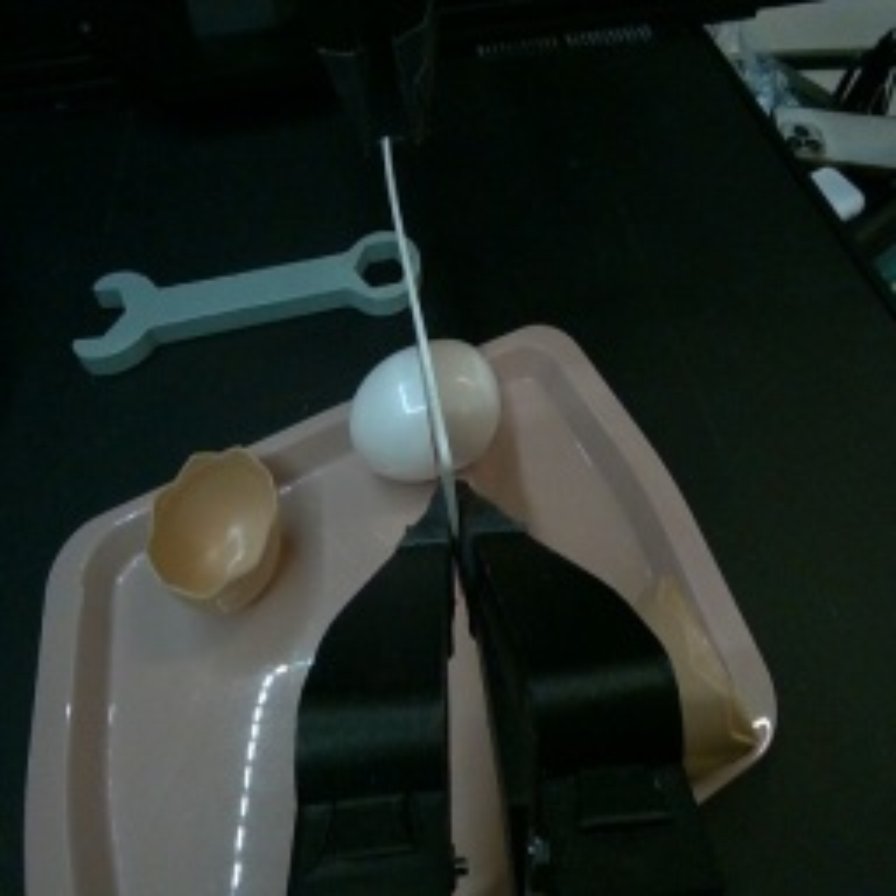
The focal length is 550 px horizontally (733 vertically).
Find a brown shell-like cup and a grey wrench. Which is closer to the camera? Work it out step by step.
Brown shell-like cup: pixel (218, 526), depth ≈ 19.5 cm
Grey wrench: pixel (246, 299), depth ≈ 24.1 cm
Compare the depths: 19.5 < 24.1
Closer to the camera: brown shell-like cup
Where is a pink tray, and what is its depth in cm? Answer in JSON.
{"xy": [614, 491], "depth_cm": 20.8}
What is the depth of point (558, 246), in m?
0.27
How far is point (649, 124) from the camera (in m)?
0.32
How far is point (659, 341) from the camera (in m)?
0.25
